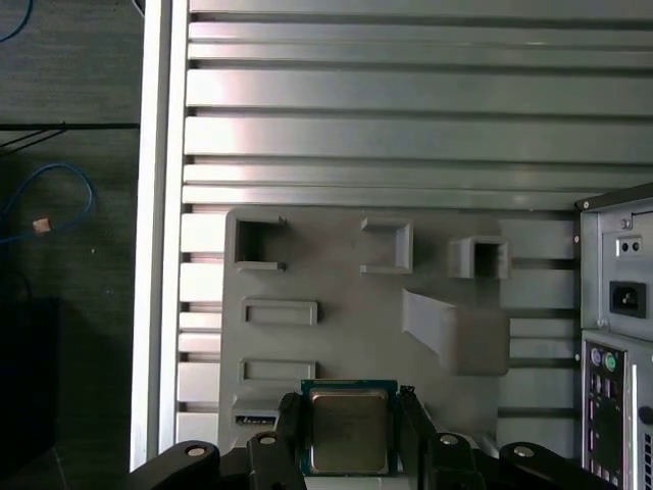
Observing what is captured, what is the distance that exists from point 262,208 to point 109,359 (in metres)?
1.081

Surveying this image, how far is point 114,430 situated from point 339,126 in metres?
1.211

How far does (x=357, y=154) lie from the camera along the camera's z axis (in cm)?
32.7

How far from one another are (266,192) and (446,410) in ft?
0.735

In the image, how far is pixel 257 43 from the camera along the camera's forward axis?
1.088 feet

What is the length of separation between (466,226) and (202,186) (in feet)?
0.705

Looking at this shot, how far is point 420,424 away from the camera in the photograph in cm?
12.6

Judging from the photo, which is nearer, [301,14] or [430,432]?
[430,432]

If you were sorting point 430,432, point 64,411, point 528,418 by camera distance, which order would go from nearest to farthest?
1. point 430,432
2. point 528,418
3. point 64,411

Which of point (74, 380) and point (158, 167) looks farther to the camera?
point (74, 380)

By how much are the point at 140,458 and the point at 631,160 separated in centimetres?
46.6

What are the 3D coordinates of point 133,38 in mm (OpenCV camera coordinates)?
(-591, -646, 1217)

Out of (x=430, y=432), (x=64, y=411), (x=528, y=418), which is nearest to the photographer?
(x=430, y=432)

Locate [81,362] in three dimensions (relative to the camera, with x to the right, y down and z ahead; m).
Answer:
(-0.718, 0.329, 1.166)

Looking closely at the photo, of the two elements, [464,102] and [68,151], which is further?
[68,151]

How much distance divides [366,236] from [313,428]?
0.189 m

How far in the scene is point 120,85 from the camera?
3.971ft

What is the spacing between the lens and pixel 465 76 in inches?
12.98

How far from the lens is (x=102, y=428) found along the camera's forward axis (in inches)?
45.60

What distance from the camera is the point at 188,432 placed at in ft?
1.050

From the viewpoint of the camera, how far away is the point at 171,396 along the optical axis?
32.1 centimetres

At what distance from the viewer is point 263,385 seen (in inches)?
11.91

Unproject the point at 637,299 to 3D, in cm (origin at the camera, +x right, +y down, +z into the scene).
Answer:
(21.3, 3.4, 27.4)
